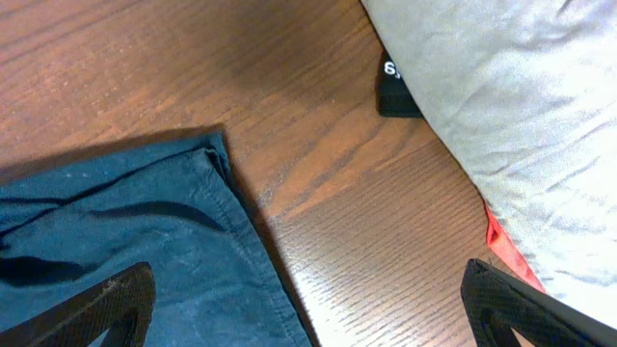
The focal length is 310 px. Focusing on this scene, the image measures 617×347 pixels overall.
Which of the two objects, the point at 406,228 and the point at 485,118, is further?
the point at 406,228

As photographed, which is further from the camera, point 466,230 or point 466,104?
point 466,230

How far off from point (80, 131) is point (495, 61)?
0.295 meters

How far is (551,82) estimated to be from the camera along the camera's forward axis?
0.205 m

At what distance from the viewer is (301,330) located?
0.230 metres

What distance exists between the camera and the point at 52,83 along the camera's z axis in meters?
0.223

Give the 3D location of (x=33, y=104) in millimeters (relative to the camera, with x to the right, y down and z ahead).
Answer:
(-196, -49, 223)

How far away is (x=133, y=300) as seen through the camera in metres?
0.086

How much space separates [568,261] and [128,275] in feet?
0.917

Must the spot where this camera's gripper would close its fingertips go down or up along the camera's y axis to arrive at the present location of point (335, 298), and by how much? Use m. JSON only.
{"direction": "down", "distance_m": 0.059}

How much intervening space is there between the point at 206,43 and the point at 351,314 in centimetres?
22.6

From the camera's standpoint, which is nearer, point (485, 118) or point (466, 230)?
point (485, 118)

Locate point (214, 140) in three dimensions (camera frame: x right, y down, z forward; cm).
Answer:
(-6.6, -2.3, 22.6)

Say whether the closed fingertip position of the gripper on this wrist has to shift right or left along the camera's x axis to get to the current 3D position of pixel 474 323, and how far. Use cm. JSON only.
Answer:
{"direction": "right", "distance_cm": 4.8}

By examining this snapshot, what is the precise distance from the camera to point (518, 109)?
0.210m

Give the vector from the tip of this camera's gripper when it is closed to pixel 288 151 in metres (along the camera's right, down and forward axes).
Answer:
(-0.012, -0.050, 0.135)

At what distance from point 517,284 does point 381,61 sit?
7.41 inches

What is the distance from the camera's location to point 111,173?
22.4 centimetres

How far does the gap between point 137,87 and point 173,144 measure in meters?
0.049

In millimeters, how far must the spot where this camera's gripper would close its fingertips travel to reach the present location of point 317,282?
145

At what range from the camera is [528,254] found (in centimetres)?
22.7

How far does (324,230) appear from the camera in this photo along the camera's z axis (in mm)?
232

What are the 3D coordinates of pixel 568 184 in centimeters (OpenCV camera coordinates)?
(18.2, 0.9, 21.4)

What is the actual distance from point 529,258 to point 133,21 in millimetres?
337

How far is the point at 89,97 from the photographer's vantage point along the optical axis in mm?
224
